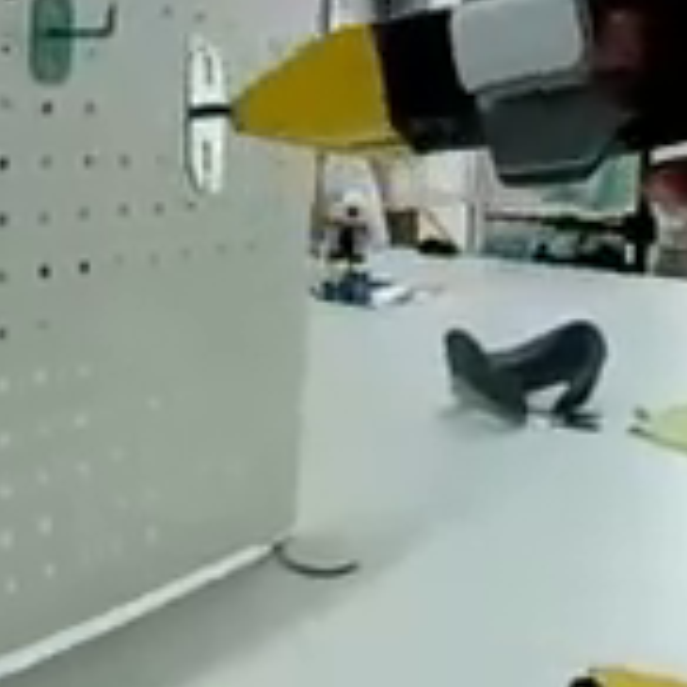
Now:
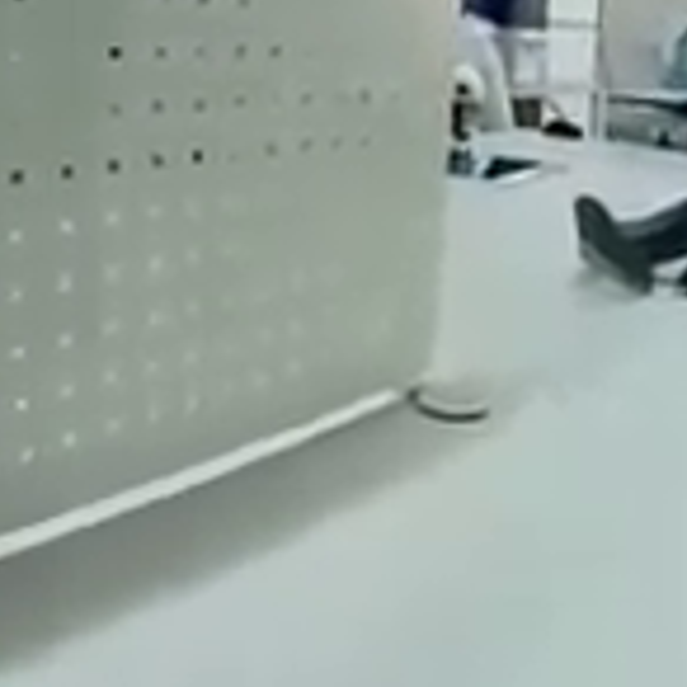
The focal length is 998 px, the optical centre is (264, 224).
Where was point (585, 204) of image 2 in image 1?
[456, 337]
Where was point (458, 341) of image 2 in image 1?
[325, 489]
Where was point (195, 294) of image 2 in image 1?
[82, 453]
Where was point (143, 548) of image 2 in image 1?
out of view
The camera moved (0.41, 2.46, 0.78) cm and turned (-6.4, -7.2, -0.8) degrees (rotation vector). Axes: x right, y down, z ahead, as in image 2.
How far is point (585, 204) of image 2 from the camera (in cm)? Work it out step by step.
Same point in image 1: (456, 337)
Lens distortion: too large to triangulate
Depth ≈ 94.3 cm
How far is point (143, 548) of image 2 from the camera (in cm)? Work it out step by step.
Same point in image 1: out of view, so can't triangulate
Depth ≈ 45.8 cm
